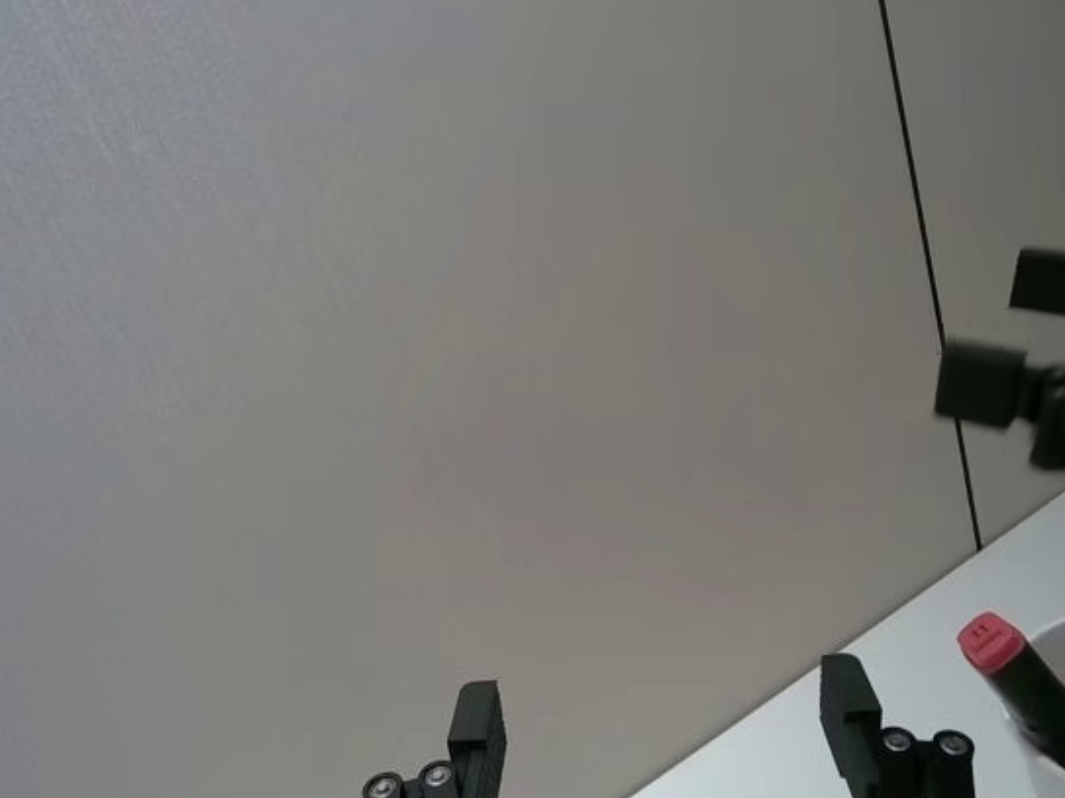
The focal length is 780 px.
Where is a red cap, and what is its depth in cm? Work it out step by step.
Location: (991, 644)
Edge pixels: (970, 662), (1009, 623)
Span in pixels = sqrt((1009 - 970)^2 + (662 - 623)^2) = 55 px
Actual span: about 1.4 cm
Depth = focal length * actual span / span in pixels = 780 * 1.4 / 55 = 19.9 cm
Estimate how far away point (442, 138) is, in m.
0.312
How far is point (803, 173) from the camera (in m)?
0.402
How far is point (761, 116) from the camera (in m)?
0.385
